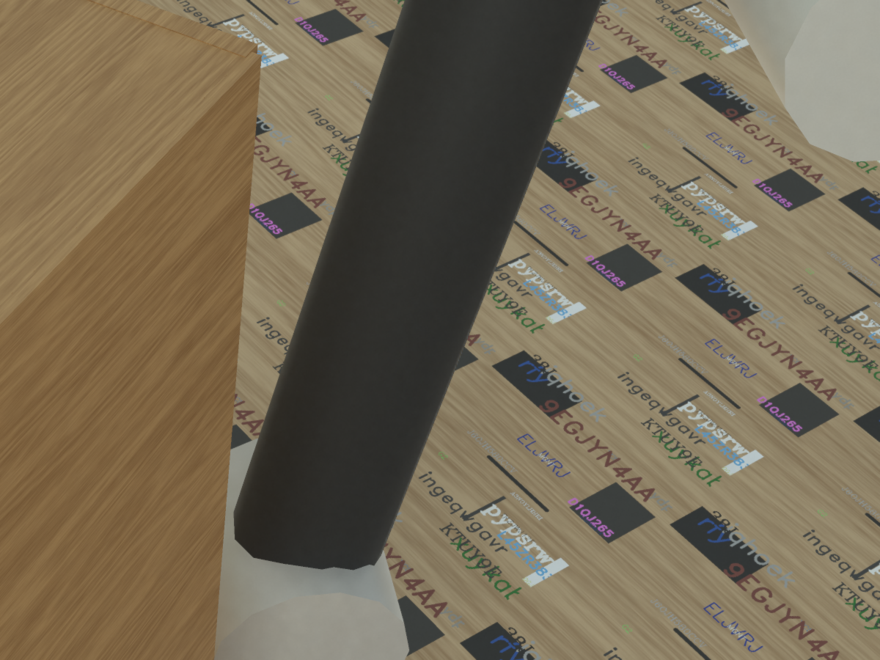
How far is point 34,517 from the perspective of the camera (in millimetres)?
641

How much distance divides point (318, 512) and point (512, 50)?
0.24 m

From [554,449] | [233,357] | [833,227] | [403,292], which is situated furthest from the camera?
[833,227]

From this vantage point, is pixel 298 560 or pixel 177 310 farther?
pixel 298 560

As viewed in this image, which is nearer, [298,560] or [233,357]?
[233,357]

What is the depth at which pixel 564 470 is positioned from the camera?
1.29 m

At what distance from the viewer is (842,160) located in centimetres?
155.6

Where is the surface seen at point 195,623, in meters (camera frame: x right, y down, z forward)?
(-0.091, 0.110, 0.825)

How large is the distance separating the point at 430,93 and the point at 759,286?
66.6 cm

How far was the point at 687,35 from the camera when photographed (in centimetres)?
165.3

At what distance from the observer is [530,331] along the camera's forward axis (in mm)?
1379

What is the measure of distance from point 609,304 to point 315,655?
0.49 meters

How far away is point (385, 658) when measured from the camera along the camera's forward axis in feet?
3.23

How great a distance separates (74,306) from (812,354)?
851mm

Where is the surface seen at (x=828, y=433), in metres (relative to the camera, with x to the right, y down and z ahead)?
(0.236, 0.063, 1.341)

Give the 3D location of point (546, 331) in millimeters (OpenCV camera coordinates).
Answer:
(67, 1, 1380)

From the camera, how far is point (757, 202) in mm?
1507

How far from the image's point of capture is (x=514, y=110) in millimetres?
811

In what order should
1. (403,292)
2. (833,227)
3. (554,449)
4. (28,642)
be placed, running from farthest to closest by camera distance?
(833,227)
(554,449)
(403,292)
(28,642)

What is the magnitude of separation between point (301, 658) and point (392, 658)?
0.138 ft

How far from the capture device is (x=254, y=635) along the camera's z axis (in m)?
0.95

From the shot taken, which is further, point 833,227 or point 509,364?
point 833,227

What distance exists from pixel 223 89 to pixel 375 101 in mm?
187
